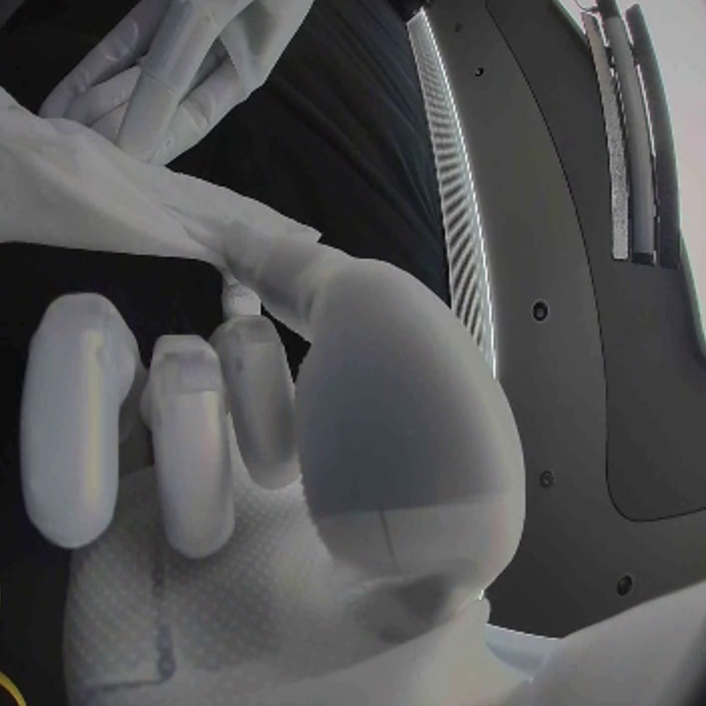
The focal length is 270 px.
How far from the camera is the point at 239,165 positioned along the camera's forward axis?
51.5 centimetres

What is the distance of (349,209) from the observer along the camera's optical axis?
32.62 inches

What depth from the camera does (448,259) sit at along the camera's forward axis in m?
1.488

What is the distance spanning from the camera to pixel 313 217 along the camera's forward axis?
0.702 metres

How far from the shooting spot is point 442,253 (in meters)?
1.458

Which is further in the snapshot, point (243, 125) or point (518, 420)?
point (518, 420)

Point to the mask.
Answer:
[63,181]

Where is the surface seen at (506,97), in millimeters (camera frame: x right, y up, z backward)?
(978, 1139, -1189)

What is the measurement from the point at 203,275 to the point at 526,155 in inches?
62.93

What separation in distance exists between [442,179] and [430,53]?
904mm

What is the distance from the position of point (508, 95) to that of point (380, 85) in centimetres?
82.5

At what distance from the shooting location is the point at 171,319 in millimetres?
412

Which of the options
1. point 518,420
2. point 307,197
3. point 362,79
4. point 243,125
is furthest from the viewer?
point 518,420

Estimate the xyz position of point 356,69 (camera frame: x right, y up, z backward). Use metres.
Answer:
(0.062, 0.971, -0.907)

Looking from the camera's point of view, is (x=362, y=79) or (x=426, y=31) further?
(x=426, y=31)

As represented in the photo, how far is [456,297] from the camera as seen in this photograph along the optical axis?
1.456m

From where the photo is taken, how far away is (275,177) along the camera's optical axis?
0.598m

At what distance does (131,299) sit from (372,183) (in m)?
0.867
